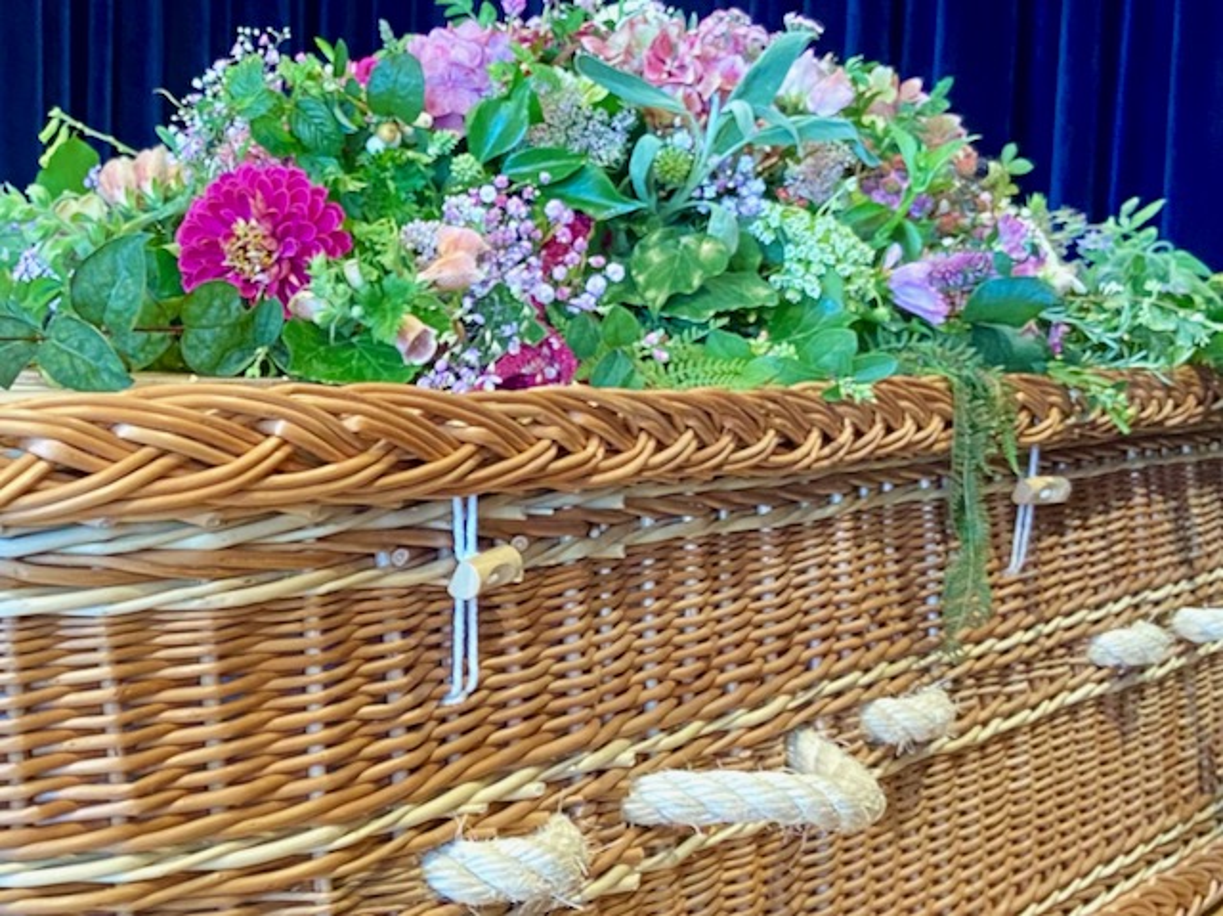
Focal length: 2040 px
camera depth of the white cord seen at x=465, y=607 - 965 mm
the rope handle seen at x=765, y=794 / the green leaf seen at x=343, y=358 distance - 321 mm
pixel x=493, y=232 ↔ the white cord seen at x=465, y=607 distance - 284 mm
